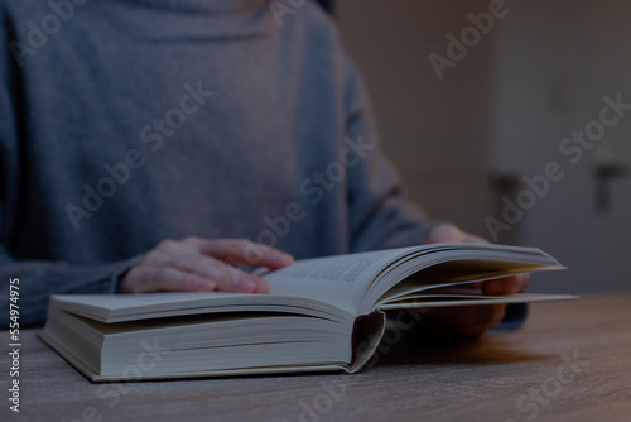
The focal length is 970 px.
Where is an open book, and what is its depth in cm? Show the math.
Position in the image: (283, 316)
Opposite edges: (52, 346), (559, 267)
Apparent span = √((559 - 52)² + (346 - 267)²) = 513 px
Actual span ≈ 28.0 cm
Distance = focal length · actual span / apparent span = 970 · 28.0 / 513 = 52.9 cm
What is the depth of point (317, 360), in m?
0.53
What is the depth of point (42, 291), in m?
0.72
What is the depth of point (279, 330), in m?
0.53
